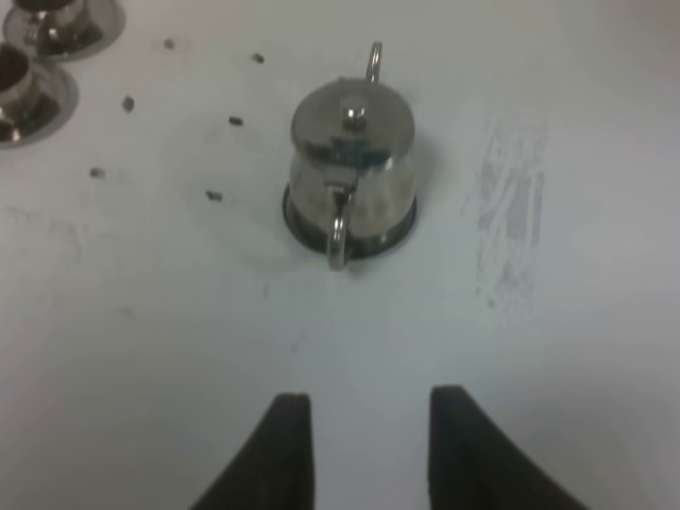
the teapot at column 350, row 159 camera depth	35.1 cm
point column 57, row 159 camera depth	47.4 cm
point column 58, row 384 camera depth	38.5 cm
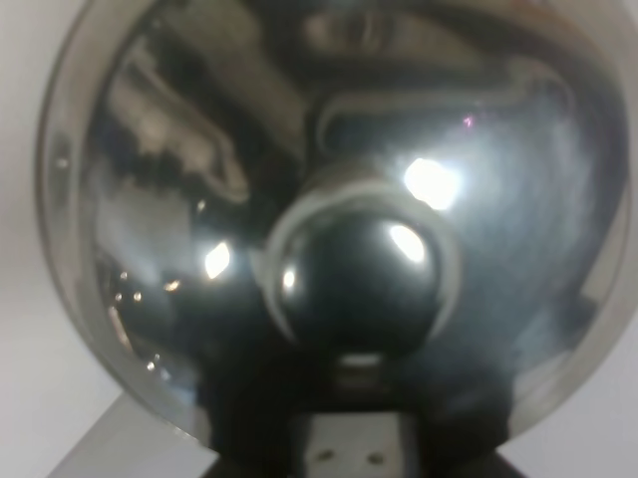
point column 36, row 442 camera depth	31.4 cm
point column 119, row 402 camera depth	33.4 cm
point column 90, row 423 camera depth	33.3 cm
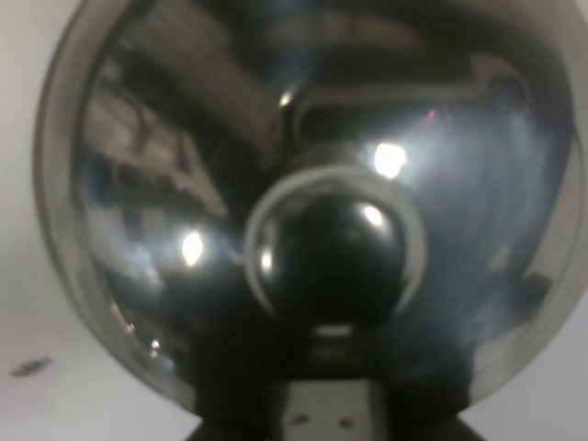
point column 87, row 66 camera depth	15.2 cm
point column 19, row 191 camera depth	17.3 cm
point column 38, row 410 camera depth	24.6 cm
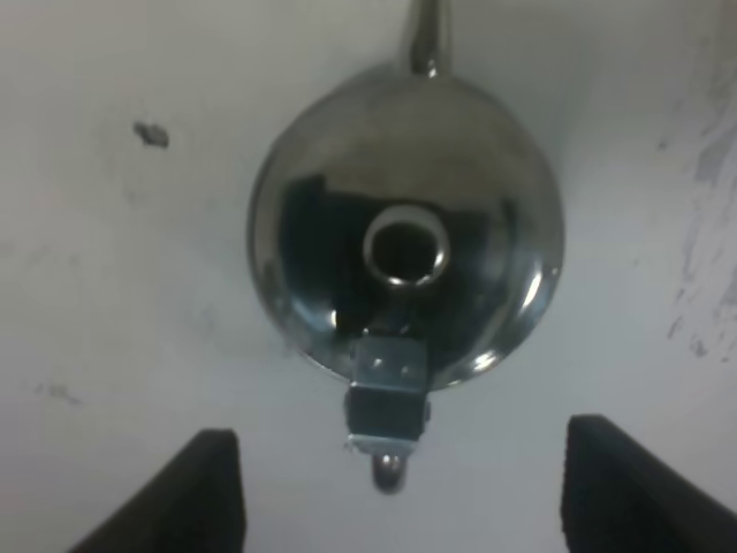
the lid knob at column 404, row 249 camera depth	14.2 cm
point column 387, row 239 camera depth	14.3 cm
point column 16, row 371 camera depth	26.4 cm
